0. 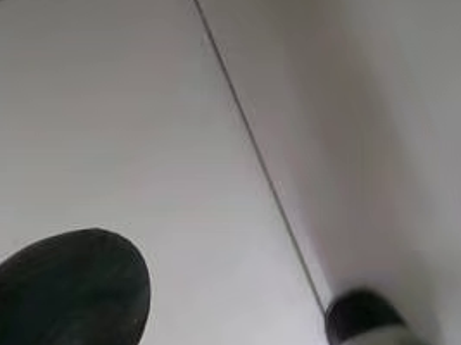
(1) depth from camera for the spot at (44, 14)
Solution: The depth is 65.6 centimetres.
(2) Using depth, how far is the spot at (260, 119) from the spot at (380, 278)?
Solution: That's roughly 17.9 centimetres.
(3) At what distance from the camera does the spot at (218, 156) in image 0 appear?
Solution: Roughly 63.7 centimetres from the viewpoint.
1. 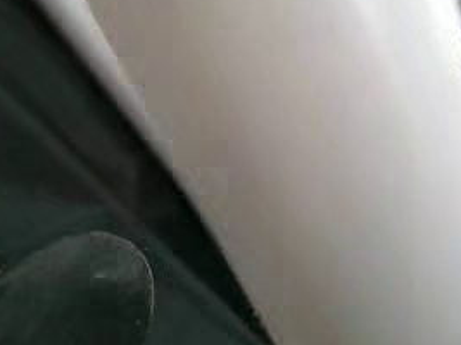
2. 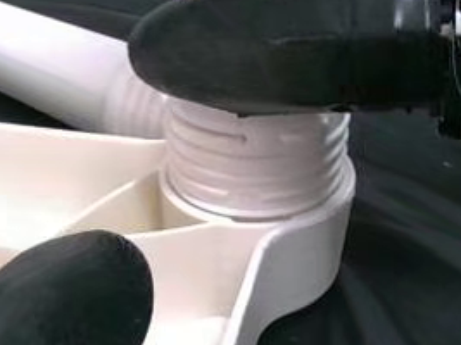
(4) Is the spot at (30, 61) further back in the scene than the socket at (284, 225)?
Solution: yes
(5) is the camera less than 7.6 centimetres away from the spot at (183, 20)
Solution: no
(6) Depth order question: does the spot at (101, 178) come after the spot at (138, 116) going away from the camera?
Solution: no
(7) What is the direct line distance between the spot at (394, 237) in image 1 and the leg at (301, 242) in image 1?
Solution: It comes to 1.0 centimetres.
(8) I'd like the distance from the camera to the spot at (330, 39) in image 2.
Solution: Around 14.5 centimetres.
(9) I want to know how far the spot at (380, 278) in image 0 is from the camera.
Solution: 61.2 centimetres, roughly.
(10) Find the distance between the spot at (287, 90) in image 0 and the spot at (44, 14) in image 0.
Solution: Best guess: 22.9 centimetres.
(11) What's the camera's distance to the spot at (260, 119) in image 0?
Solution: That's 63.7 centimetres.
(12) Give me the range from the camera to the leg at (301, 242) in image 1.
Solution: Around 7.5 centimetres.
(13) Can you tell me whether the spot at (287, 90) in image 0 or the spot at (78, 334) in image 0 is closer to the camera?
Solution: That would be the spot at (78, 334) in image 0.
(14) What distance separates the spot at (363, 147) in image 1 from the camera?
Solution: I'd say 7.1 centimetres.
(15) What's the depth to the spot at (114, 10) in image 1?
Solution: Approximately 7.5 centimetres.
